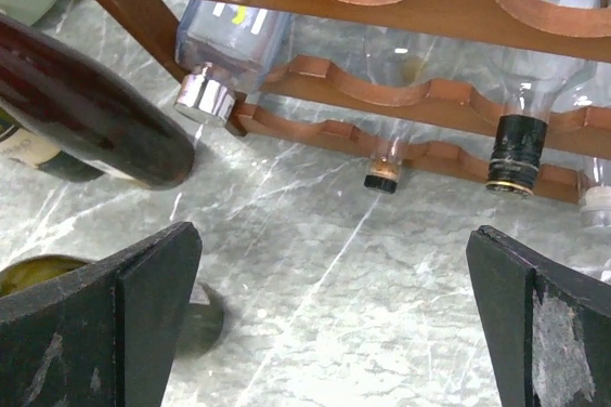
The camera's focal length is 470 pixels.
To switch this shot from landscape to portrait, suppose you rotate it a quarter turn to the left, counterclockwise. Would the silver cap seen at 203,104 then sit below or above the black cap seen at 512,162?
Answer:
Below
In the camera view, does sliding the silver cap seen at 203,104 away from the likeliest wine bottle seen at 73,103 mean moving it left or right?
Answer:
Right
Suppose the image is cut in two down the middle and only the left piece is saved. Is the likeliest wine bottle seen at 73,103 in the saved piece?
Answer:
Yes
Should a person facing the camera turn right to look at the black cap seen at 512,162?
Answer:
No
